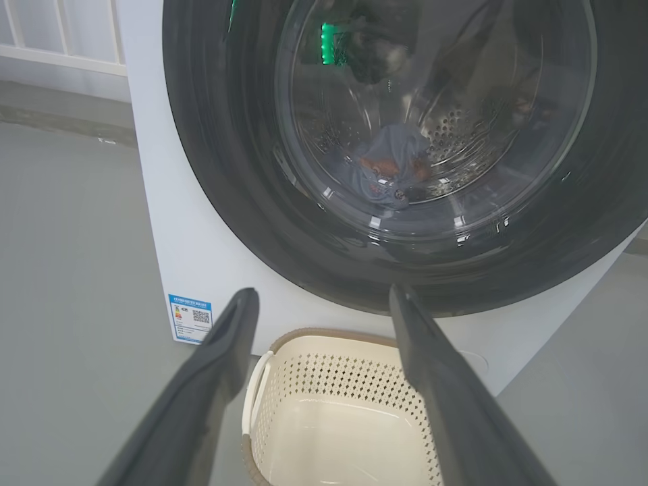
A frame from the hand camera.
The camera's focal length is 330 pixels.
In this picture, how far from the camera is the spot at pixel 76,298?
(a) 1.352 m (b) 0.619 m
(b) 0.619 m
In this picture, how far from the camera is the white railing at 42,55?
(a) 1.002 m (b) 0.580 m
(a) 1.002 m
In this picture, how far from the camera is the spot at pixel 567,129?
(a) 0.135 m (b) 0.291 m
(b) 0.291 m
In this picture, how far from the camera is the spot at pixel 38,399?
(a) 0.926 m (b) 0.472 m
(b) 0.472 m
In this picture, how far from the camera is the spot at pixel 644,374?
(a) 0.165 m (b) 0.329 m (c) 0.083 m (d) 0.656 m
(d) 0.656 m
